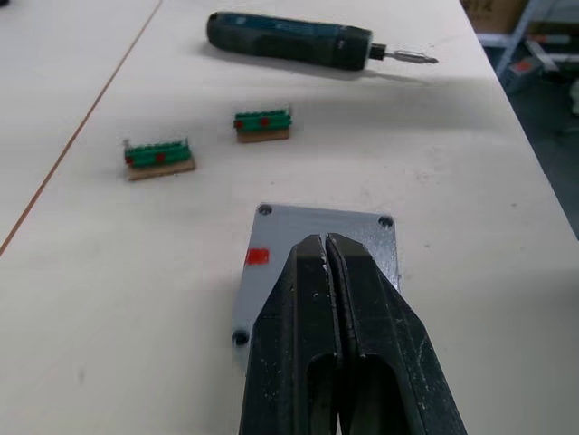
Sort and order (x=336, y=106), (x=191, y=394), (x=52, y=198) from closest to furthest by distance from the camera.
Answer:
(x=191, y=394), (x=52, y=198), (x=336, y=106)

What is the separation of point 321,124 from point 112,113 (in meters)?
0.185

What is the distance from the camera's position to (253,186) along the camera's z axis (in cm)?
26.8

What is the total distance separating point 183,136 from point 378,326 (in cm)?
27.3

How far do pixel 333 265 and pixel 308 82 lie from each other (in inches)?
12.05

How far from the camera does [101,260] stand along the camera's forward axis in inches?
8.86

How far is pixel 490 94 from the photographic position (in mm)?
353

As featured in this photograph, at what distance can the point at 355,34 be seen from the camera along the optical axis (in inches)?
13.25

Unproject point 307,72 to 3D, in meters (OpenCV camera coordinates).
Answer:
(0.017, -0.145, 0.357)

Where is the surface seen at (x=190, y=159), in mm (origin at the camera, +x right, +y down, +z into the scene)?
(-78, -44, 276)

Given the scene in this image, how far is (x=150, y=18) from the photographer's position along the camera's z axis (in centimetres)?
42.5

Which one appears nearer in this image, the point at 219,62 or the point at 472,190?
the point at 472,190

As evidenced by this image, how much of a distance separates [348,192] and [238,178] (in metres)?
0.084

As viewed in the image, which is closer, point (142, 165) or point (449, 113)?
point (142, 165)

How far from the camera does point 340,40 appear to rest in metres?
0.338

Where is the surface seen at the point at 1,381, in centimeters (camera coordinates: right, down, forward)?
(-14.9, 8.5, 18.1)

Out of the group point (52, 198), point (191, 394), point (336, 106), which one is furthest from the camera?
point (336, 106)

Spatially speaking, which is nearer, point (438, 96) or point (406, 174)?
point (406, 174)

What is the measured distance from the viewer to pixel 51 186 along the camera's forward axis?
0.260 meters

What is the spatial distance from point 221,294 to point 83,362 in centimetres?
8.0

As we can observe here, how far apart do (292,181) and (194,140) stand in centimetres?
9.3

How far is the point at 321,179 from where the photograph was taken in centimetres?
27.4

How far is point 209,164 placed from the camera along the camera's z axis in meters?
0.280
